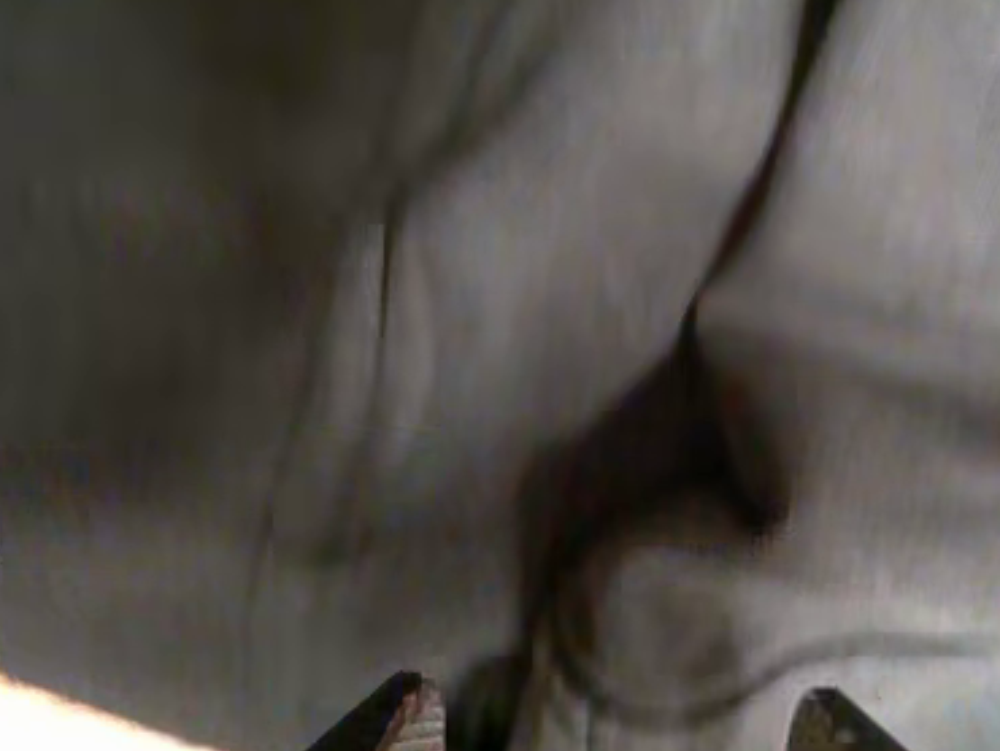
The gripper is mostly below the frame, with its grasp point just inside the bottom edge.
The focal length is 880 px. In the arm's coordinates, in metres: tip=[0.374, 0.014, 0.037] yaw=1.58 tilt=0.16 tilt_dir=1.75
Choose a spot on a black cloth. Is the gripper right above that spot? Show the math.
Black cloth: pixel (647, 595)
Where the gripper would land: (574, 527)
Error right in the picture ≈ 0.011 m
Error up in the picture ≈ -0.009 m
Picture right, in the arm's axes = (cos(yaw), sin(yaw)) = (cos(1.58), sin(1.58)) = (-0.009, 1.000)
Picture up, in the arm's axes = (-sin(yaw), cos(yaw)) = (-1.000, -0.009)
Move = error right · picture right + error up · picture up = 0.011 · (-0.009, 1.000) + (-0.009) · (-1.000, -0.009) = (0.009, 0.011) m
New position = tip + move = (0.374, 0.014) + (0.009, 0.011) = (0.383, 0.025) m
Length of the move = √(0.009² + 0.011²) = 0.014 m
Lined up (within 0.02 m)? 0.014 < 0.02, so yes
